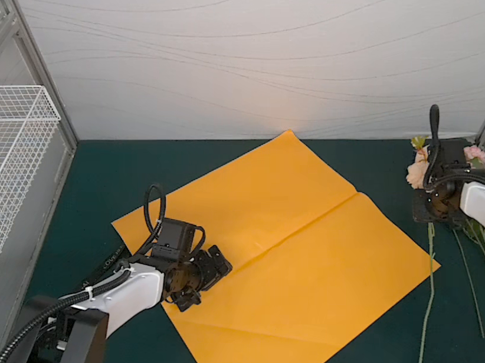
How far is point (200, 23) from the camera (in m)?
0.987
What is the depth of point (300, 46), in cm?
103.4
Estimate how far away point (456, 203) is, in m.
0.702
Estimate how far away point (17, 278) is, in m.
0.990
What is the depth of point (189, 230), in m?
0.772
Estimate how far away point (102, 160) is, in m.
1.203
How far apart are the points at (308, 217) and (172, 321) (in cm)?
40.6
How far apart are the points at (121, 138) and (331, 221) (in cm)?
64.8
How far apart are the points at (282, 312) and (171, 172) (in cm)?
47.9
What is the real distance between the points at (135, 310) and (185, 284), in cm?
18.7
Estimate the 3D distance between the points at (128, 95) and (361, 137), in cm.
67.9
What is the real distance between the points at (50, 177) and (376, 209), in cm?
87.7
